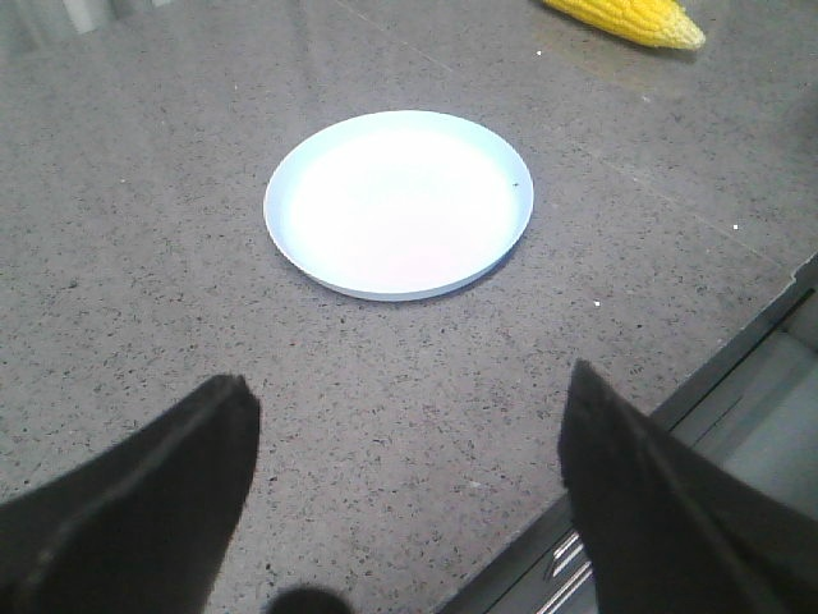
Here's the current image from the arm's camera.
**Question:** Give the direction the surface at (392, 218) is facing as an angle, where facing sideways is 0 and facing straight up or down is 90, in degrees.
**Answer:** 90°

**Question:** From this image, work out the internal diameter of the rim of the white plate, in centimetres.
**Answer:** 17.1 cm

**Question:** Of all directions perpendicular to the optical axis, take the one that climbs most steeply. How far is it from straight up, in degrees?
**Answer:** 52°

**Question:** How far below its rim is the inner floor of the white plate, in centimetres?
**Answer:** 1.5 cm

